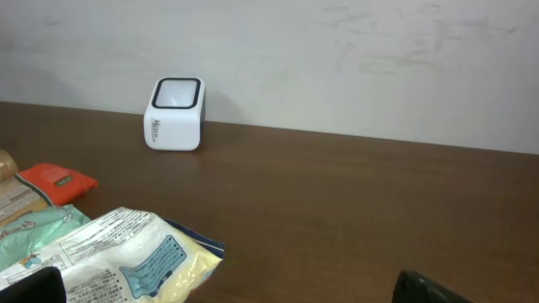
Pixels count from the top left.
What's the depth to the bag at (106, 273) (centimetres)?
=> It's roughly 26.9 cm from the lens.
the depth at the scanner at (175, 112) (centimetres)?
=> Depth: 53.0 cm.
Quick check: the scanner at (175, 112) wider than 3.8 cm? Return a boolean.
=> True
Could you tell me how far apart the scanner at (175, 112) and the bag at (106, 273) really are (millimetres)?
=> Estimated: 310 mm.
